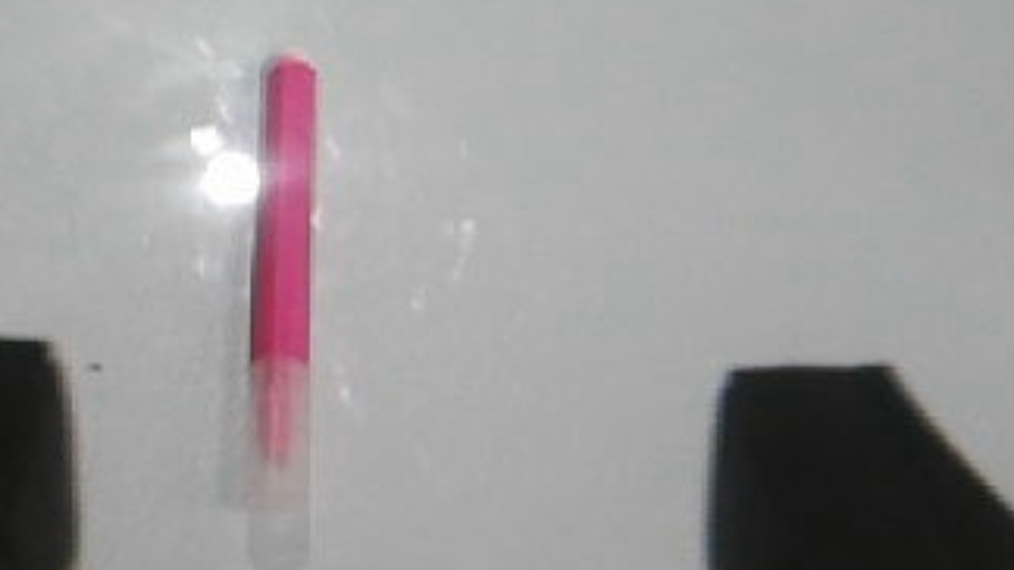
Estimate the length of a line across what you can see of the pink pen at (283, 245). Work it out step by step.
True span ~ 14.0 cm
Edges: (277, 568), (287, 58)
Span in pixels = sqrt((287 - 277)**2 + (568 - 58)**2) = 510 px
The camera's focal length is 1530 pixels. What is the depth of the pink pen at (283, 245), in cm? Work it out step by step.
Depth = focal length * true span / span in pixels = 1530 * 14.0 / 510 = 42.0 cm
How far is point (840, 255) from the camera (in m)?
0.424
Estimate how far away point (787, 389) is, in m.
0.108
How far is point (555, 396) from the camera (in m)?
0.397
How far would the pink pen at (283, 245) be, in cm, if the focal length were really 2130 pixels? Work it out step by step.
Depth = focal length * true span / span in pixels = 2130 * 14.0 / 510 = 58.5 cm
